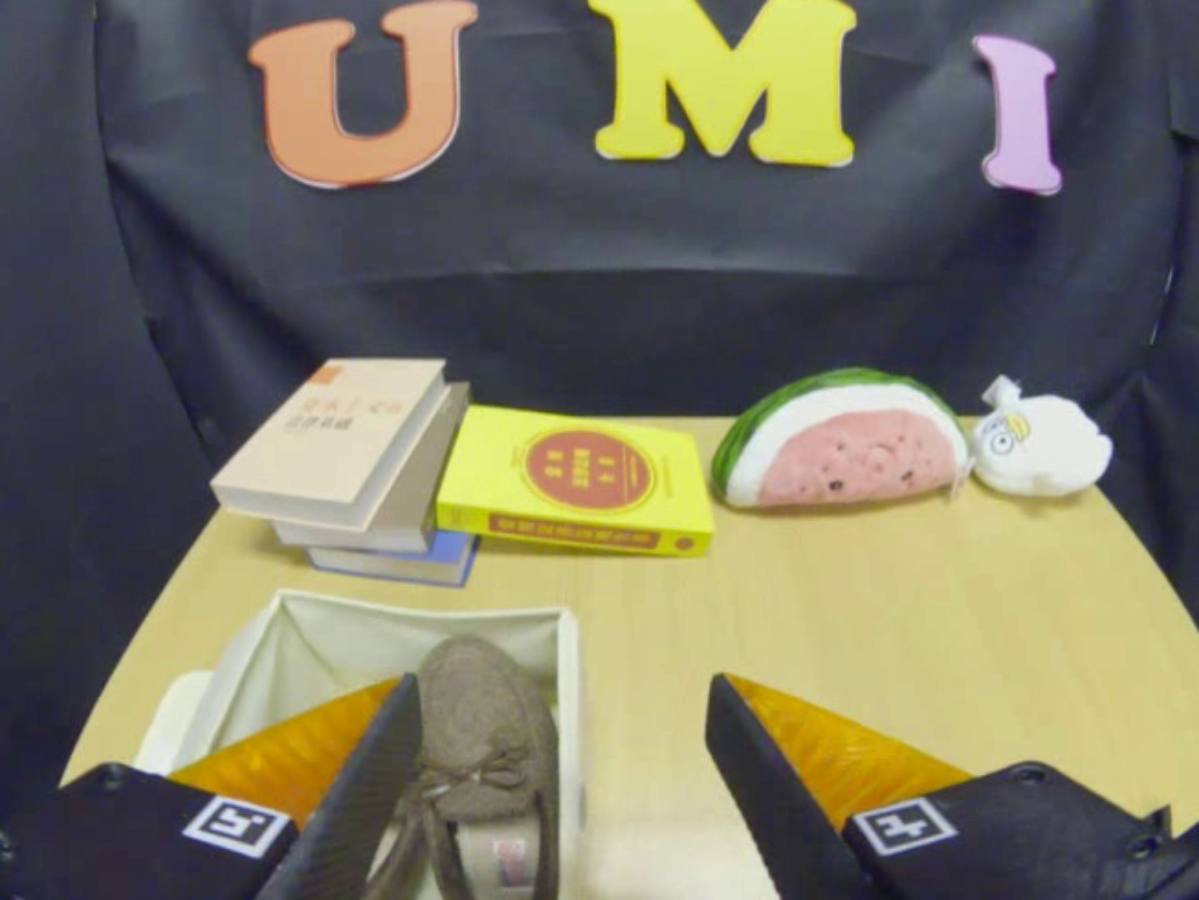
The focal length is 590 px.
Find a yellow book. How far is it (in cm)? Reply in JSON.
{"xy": [556, 479], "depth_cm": 57.1}
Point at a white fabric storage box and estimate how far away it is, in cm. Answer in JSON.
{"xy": [319, 644], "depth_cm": 32.9}
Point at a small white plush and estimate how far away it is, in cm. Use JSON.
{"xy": [1036, 442], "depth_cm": 55.9}
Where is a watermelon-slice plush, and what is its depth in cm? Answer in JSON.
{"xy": [849, 439], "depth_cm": 56.7}
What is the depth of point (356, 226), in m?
0.74
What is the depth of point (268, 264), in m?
0.76
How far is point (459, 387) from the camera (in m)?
0.70
